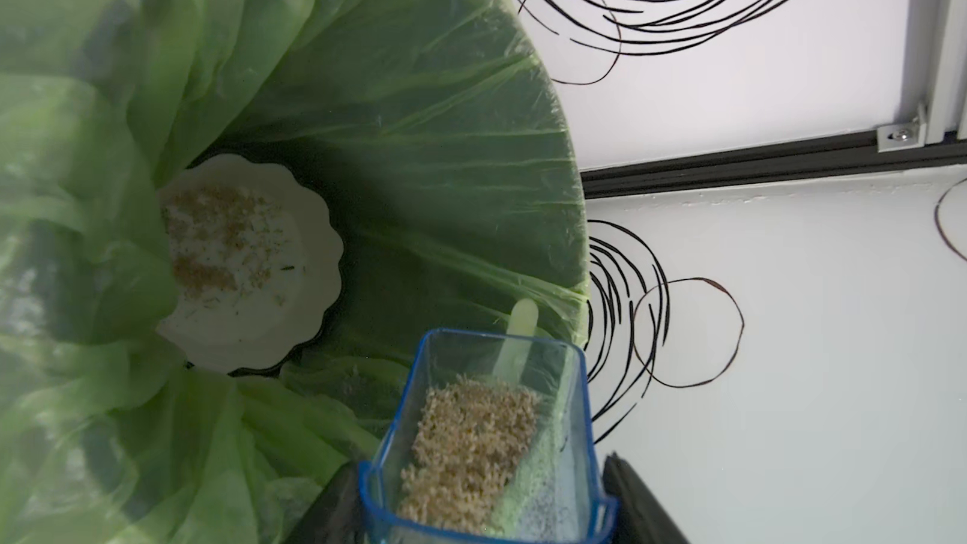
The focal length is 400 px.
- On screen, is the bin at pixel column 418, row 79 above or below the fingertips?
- In the picture, the bin at pixel column 418, row 79 is above the fingertips.
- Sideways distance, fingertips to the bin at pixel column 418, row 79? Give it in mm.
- The left/right gap between the gripper fingers and the bin at pixel column 418, row 79 measures 33 mm left.
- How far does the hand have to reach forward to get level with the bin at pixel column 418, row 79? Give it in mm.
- The approach depth from the fingertips to the bin at pixel column 418, row 79 is about 143 mm.
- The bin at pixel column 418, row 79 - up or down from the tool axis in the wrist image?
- The gripper, to aim squarely at the bin at pixel column 418, row 79, must move in the image up.
